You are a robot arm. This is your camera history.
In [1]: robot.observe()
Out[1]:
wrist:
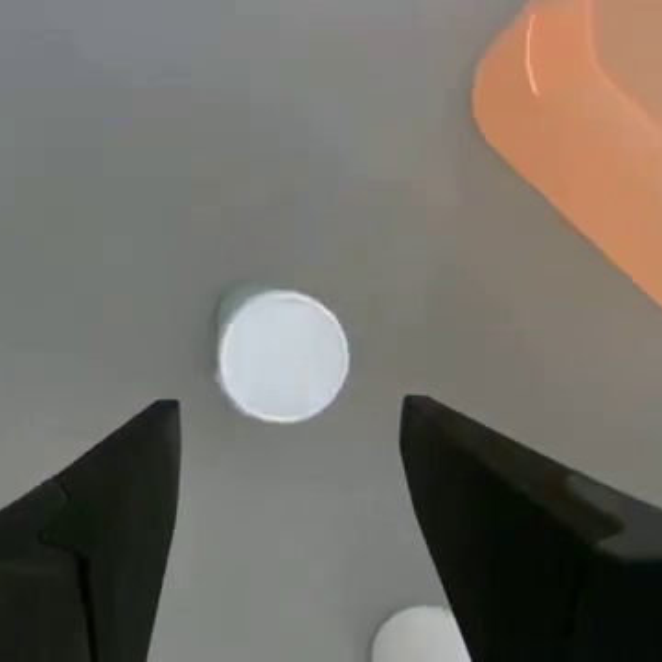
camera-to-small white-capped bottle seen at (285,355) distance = 12 cm.
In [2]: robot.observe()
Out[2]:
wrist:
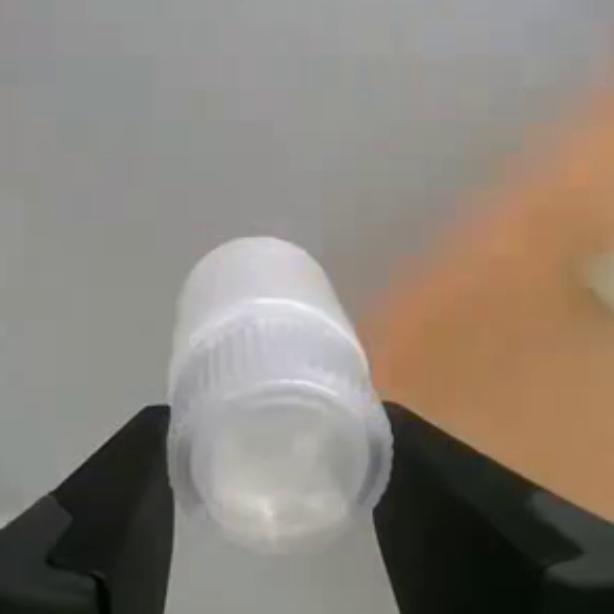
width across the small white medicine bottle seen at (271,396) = 3 cm.
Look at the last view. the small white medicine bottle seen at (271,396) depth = 10 cm.
